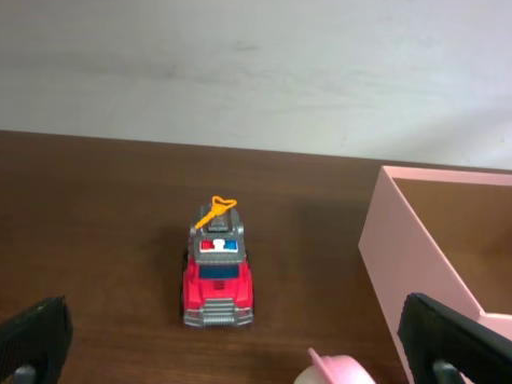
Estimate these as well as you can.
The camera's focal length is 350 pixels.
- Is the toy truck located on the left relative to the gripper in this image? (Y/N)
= Y.
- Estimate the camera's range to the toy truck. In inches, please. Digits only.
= 11.0
